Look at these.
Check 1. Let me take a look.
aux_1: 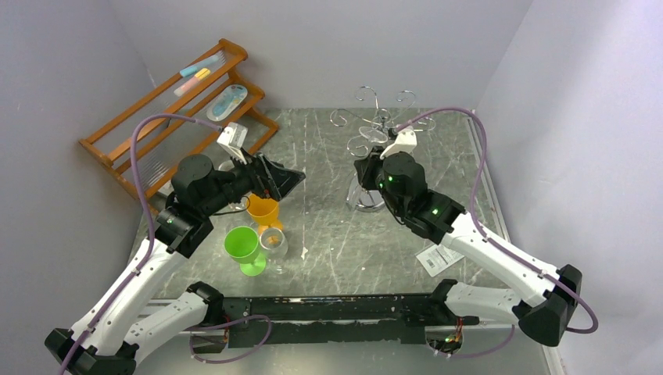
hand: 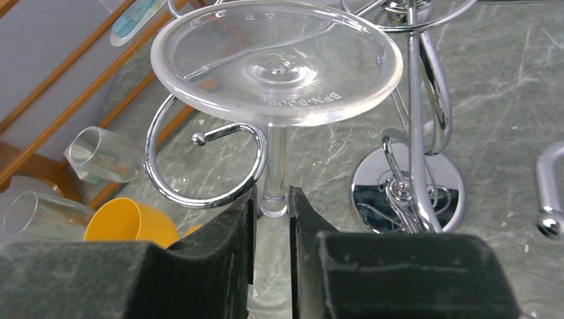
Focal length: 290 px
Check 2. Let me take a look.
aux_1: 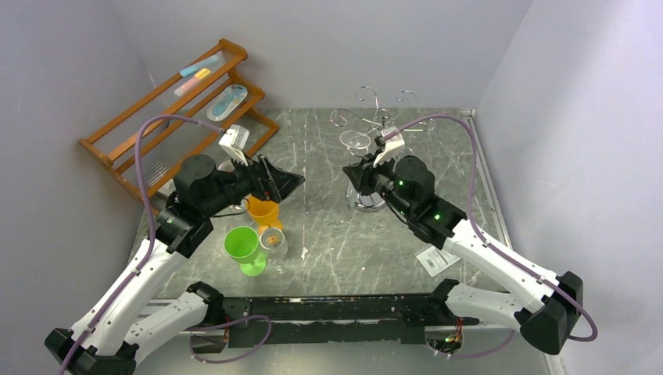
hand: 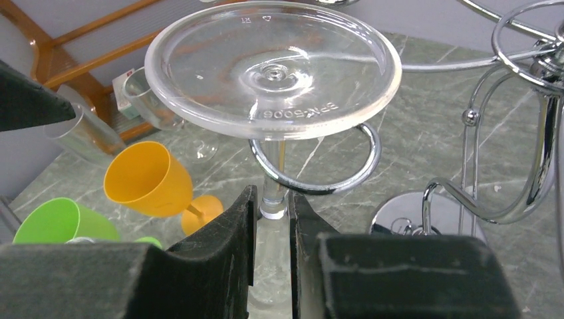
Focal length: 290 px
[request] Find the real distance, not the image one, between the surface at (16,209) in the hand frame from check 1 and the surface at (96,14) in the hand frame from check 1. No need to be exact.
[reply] 58 cm
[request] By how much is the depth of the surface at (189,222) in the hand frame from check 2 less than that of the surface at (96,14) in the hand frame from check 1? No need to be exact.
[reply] 25 cm
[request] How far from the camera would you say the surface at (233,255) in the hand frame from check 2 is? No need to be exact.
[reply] 9 cm
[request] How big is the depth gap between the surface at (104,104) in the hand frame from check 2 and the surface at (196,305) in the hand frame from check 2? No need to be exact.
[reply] 57 cm
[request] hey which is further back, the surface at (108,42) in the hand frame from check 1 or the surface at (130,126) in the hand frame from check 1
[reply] The surface at (130,126) in the hand frame from check 1
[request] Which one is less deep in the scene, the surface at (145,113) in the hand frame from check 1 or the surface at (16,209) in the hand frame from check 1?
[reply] The surface at (16,209) in the hand frame from check 1
